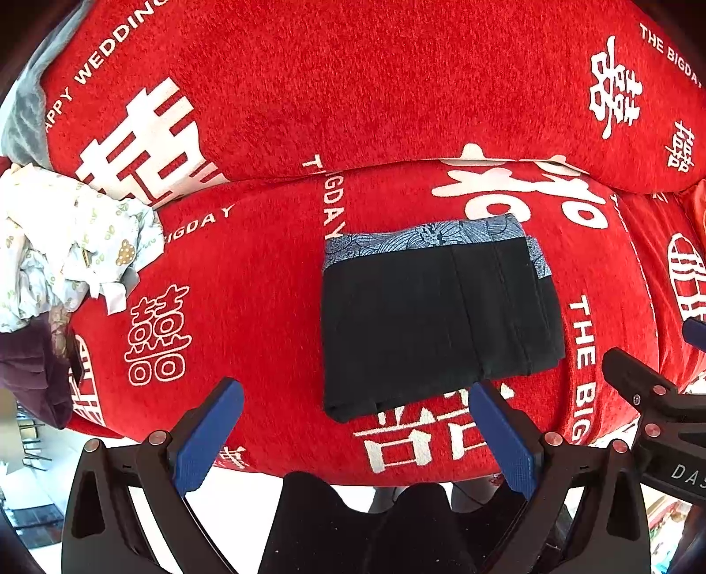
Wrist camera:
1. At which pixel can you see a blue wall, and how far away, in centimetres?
I can't see the blue wall here.
2. Which one is farther, camera-wise: the surface at (x=556, y=200) or the surface at (x=562, y=444)? Answer in a sentence.
As for the surface at (x=556, y=200) and the surface at (x=562, y=444), the farther away is the surface at (x=556, y=200).
